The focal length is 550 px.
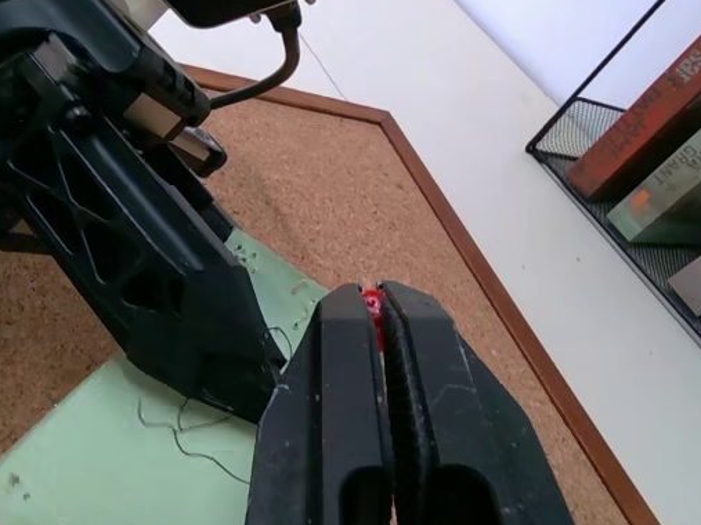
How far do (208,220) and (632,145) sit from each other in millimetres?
427

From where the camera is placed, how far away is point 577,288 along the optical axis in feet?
1.276

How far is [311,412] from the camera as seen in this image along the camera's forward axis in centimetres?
6.6

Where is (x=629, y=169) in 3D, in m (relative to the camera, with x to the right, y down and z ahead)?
(0.237, -0.080, 0.475)

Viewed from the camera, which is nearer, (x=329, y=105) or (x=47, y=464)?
(x=47, y=464)

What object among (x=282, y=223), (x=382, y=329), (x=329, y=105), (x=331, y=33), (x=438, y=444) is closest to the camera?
(x=438, y=444)

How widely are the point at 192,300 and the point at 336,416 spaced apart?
0.048 metres

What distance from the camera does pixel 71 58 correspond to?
102mm

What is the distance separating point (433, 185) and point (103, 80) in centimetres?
27.5

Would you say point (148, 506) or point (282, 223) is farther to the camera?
point (282, 223)

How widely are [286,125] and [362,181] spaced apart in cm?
5.7

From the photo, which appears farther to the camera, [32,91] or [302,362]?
[32,91]

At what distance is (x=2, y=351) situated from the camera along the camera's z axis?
0.157 metres

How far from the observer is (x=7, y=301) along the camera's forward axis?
0.550 ft

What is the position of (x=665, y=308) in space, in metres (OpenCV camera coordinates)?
(0.245, 0.036, 0.438)

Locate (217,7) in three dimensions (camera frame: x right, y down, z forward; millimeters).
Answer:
(-34, -66, 136)

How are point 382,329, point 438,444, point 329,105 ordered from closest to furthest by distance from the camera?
point 438,444 < point 382,329 < point 329,105

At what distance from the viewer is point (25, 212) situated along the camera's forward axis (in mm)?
106

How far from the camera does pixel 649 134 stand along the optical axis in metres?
0.445

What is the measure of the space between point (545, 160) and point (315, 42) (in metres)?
0.235

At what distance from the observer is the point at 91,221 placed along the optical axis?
4.05 inches

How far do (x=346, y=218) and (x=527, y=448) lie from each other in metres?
0.232

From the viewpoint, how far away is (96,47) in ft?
0.342
